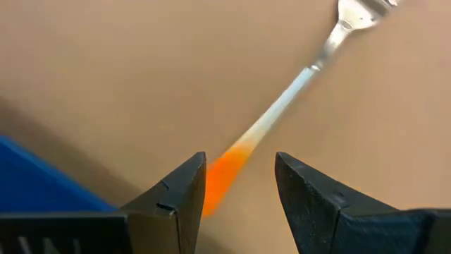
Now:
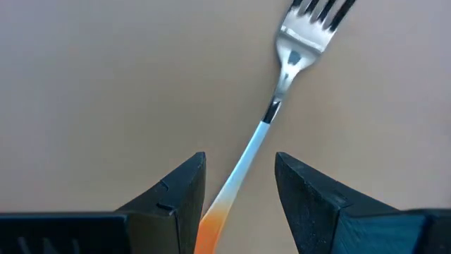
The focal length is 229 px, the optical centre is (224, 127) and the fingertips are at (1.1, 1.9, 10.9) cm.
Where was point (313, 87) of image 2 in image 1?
[366, 54]
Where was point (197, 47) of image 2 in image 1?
out of view
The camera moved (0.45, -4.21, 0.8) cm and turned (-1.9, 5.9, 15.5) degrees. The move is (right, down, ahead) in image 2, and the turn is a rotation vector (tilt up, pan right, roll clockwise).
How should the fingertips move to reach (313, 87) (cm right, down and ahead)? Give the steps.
Match in image 1: (366, 54)
Lens distortion: small
With the camera's turn undone = (366, 54) rotated by (1.9, -5.9, -15.5) degrees = (313, 19)
Disparity in y = 19 − 87 = -68 px
Pixels from centre = 19 − 127 = -108 px
Depth = (focal length × move down − pixels from centre × move ahead) ÷ disparity = (229 × (-4.21) − (-108) × 0.8) ÷ (-68) = (-964.09 − (-86.4)) ÷ (-68) = -877.69 ÷ (-68) = 12.9 cm
Right of the camera = (x − centre x) × depth ÷ focal length = (313 − 224) × 12.9 ÷ 229 = 5.0 cm
Down from the camera = (y − centre y) × depth ÷ focal length = (87 − 127) × 12.9 ÷ 229 = -2.3 cm
Offset = (right, down, depth) − fingertips = (5.0, -2.3, 12.9) − (1.1, 1.9, 10.9) = (3.9, -4.2, 2.0) cm
Between the fingers? no
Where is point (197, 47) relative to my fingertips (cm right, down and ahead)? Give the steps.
Match in image 1: out of view, so can't triangulate
Depth by eye ≈ 11.9 cm
Right of the camera = (x − centre x) × depth ÷ focal length = (197 − 224) × 11.9 ÷ 229 = -1.4 cm
Down from the camera = (y − centre y) × depth ÷ focal length = (47 − 127) × 11.9 ÷ 229 = -4.2 cm
Offset = (right, down, depth) − fingertips = (-1.4, -4.2, 11.9) − (1.1, 1.9, 10.9) = (-2.5, -6.1, 1.0) cm
Between the fingers? no
